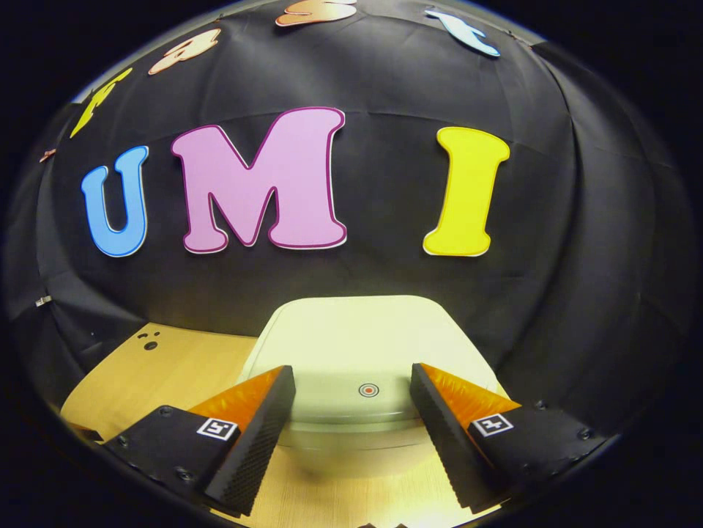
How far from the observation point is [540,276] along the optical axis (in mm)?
477

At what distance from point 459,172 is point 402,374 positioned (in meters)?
0.397

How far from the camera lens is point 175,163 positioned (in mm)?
331

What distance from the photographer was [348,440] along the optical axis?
0.378 ft

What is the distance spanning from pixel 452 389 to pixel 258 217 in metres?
0.422

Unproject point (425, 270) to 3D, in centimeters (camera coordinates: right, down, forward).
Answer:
(15.7, 1.6, 47.9)

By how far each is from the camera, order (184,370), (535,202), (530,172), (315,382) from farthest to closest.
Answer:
(184,370), (535,202), (530,172), (315,382)

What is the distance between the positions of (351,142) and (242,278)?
38.5 centimetres

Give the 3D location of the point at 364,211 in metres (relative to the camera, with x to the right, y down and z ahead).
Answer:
(0.023, -0.108, 0.416)

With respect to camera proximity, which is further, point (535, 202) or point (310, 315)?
point (535, 202)

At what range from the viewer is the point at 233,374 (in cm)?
47.5

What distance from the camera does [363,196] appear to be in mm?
402

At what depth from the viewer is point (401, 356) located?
0.183m

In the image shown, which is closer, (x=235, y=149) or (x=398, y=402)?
(x=398, y=402)

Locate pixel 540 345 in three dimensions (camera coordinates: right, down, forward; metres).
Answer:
(0.545, 0.256, 0.467)

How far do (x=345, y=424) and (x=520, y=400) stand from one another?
0.745m

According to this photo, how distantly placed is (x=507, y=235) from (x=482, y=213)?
9.6 centimetres

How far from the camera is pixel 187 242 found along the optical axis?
41.9 centimetres

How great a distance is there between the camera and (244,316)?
54.8 cm

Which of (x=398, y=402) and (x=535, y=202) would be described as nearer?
(x=398, y=402)

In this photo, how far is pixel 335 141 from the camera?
1.158 feet

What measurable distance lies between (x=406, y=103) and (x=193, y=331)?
3.021 ft

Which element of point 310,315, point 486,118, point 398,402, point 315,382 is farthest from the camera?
point 486,118
